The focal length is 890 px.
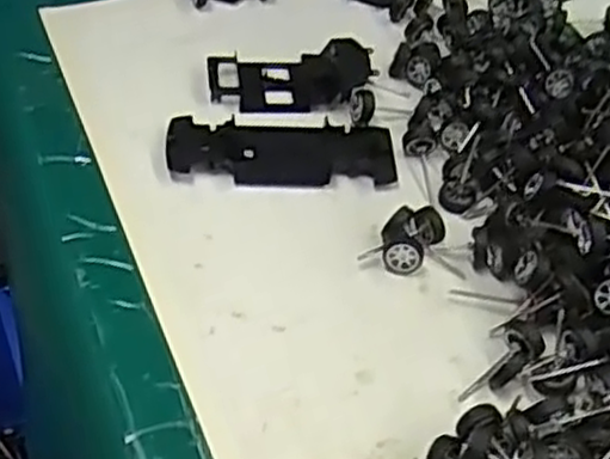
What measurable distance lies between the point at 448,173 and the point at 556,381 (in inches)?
5.38

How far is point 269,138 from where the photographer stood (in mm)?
511

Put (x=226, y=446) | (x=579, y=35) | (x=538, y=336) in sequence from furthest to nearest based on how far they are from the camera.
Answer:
(x=579, y=35) > (x=538, y=336) > (x=226, y=446)

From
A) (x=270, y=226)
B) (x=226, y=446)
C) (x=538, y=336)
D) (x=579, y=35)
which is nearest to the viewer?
(x=226, y=446)

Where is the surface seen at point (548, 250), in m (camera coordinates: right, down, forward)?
(0.115, 0.010, 0.428)

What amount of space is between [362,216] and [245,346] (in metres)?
0.104

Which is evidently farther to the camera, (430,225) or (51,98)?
(51,98)

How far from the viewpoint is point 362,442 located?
1.257 feet

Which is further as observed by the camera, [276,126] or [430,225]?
[276,126]

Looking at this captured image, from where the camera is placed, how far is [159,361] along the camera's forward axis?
39.9 cm

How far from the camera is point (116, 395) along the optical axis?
0.390 metres

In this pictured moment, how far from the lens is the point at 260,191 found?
48.3 centimetres

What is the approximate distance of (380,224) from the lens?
466 millimetres

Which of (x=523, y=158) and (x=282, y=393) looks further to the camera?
(x=523, y=158)

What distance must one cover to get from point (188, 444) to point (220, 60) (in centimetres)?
25.3

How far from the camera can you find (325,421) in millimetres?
388

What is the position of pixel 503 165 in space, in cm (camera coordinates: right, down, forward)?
(10.5, -3.4, 48.4)

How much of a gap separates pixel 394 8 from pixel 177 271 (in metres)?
0.261

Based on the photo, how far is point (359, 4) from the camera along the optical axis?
0.611m

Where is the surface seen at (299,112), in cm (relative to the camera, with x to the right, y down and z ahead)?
(-0.4, -6.8, 52.6)

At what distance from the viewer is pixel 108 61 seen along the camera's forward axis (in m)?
0.528

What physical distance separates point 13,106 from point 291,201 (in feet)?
0.595

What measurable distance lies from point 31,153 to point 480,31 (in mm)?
291
